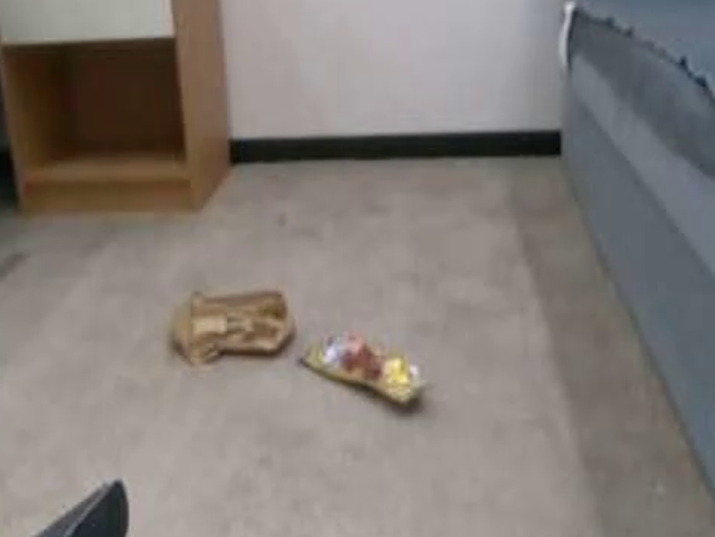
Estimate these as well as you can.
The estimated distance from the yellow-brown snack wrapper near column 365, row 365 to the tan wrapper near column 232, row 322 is 8.0 inches.
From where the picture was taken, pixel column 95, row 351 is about 42.7 inches away.
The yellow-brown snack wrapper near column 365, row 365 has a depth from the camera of 38.5 inches.
